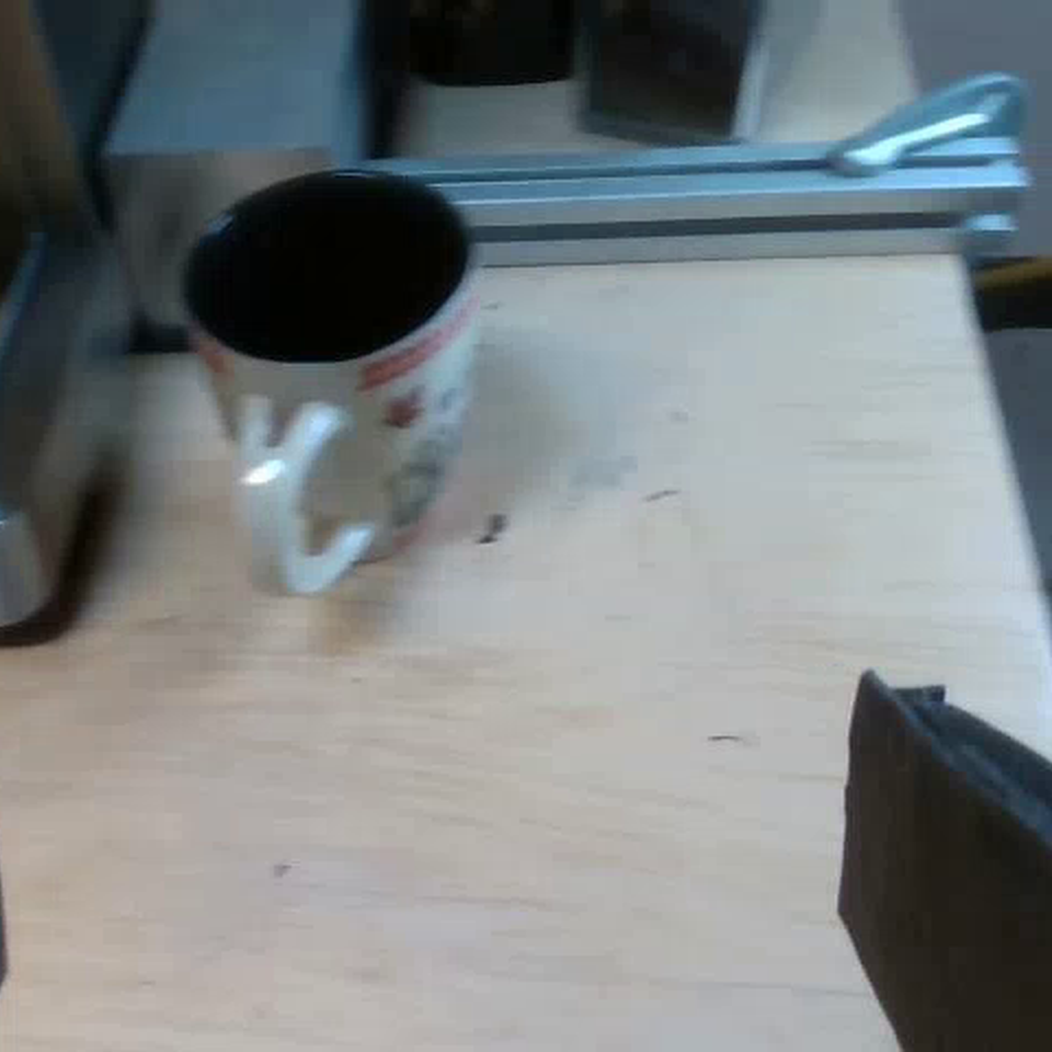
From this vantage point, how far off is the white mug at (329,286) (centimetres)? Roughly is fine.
42 centimetres.
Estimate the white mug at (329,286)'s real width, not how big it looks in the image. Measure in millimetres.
73 millimetres.
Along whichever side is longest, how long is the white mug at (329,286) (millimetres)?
114 millimetres.
